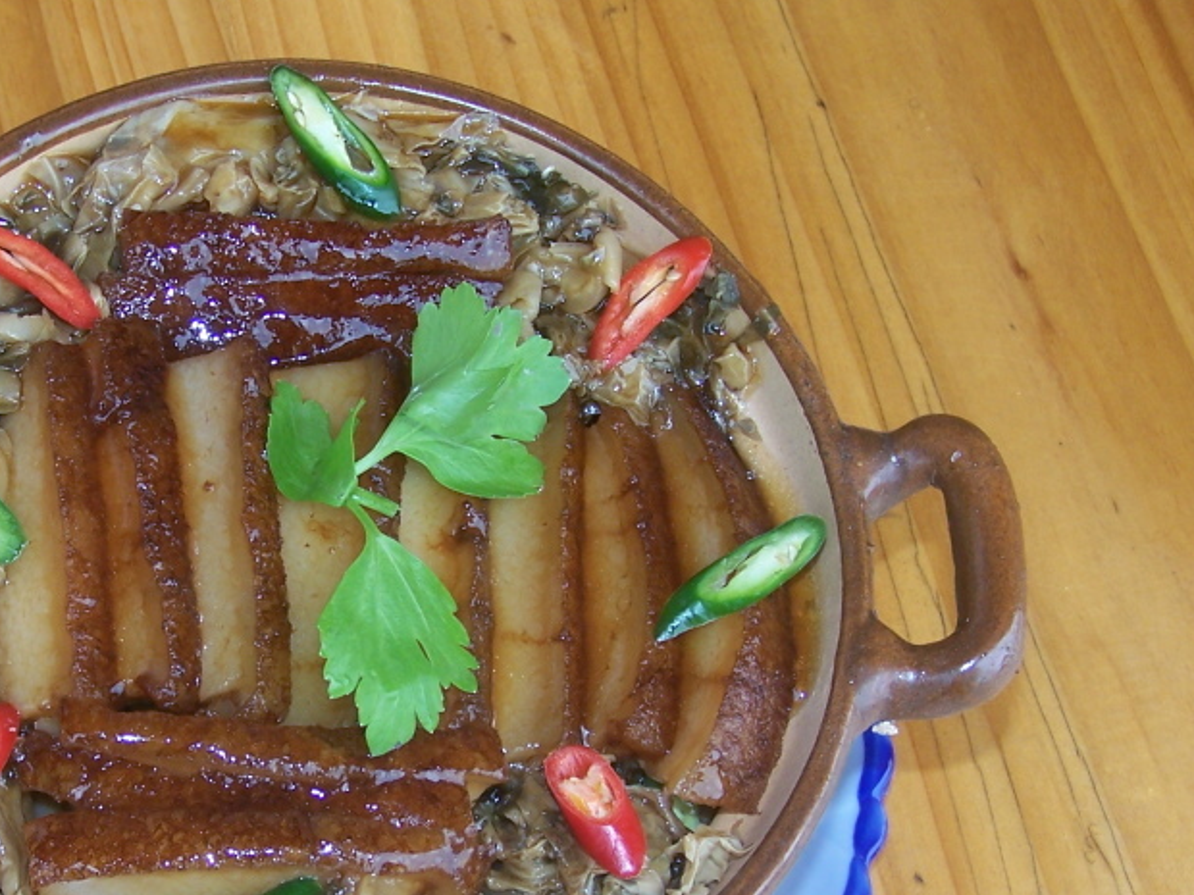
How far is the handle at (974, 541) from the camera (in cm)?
47.7
